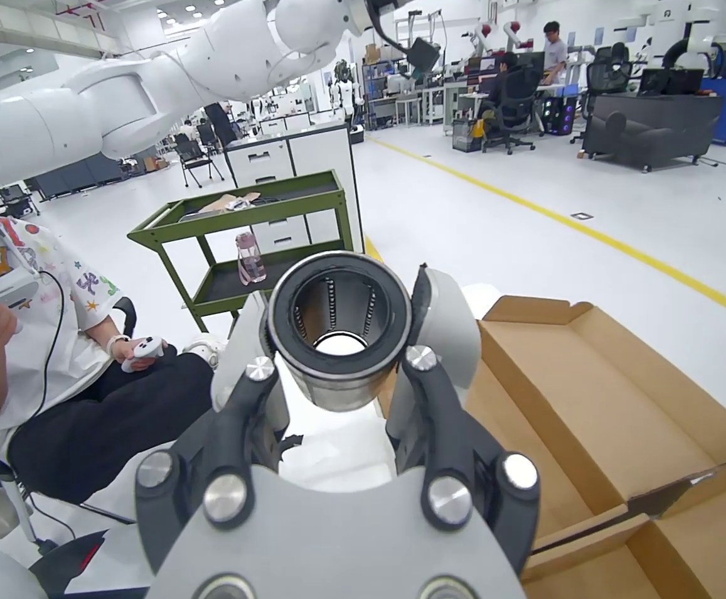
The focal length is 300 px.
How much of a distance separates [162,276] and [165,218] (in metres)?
1.529

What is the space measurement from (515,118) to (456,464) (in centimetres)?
458.8

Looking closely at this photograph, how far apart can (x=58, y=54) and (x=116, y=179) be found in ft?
8.528

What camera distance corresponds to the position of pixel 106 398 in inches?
20.47

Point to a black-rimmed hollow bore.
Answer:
(339, 326)

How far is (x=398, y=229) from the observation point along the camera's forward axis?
7.746 feet

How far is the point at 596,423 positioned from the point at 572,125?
16.087ft

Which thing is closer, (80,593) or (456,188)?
(80,593)

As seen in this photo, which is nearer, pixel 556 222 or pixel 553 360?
pixel 553 360

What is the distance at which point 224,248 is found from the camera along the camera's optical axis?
2.544 meters

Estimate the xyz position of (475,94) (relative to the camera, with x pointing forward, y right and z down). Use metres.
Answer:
(3.663, 1.409, -2.595)

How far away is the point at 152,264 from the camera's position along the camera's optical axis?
2417 mm

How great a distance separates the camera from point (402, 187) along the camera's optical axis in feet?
10.246

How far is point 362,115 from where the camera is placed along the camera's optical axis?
544.5 cm

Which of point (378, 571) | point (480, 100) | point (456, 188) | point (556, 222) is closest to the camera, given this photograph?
point (378, 571)

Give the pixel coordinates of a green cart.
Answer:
(253, 223)

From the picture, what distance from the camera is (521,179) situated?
281.9 centimetres

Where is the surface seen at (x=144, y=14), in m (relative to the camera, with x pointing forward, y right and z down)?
(4.888, -4.137, -5.397)

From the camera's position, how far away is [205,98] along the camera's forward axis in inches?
16.46
